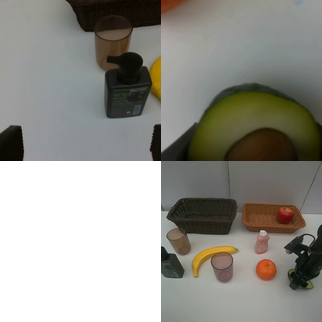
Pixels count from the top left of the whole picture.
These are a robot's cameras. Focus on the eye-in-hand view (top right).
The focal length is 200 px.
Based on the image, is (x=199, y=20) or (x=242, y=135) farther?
(x=199, y=20)

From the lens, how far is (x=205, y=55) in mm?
115

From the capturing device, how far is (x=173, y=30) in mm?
112

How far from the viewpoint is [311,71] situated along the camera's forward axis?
0.112 metres

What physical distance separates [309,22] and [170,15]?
74 mm

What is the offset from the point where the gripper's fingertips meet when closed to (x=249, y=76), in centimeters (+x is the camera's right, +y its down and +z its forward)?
(-0.6, -3.4, -0.3)

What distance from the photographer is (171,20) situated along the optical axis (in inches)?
4.37

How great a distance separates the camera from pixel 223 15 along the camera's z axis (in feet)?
0.361

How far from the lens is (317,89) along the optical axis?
11.5cm

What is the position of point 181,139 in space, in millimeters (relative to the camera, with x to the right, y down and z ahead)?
(-30, 29, 103)

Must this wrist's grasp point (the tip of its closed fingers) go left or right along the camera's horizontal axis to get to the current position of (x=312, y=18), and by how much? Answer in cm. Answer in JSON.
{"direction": "right", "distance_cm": 2.8}

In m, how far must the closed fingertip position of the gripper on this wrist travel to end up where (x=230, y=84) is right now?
0.034

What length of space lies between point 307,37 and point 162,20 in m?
0.078

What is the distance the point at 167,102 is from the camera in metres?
0.126

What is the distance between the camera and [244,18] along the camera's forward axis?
10.9 centimetres

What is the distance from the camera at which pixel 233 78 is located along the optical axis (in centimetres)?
11.8

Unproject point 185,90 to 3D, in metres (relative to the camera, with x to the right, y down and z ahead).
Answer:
(-0.033, 0.006, 0.122)

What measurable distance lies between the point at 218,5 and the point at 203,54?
0.027 m

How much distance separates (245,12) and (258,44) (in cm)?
1.8

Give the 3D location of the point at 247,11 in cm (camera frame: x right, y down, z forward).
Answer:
(0.3, -3.7, 10.9)

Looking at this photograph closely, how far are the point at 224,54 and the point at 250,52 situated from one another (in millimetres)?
14

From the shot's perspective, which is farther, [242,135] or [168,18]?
[168,18]

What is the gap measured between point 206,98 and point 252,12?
56 millimetres

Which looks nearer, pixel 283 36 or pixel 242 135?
pixel 242 135
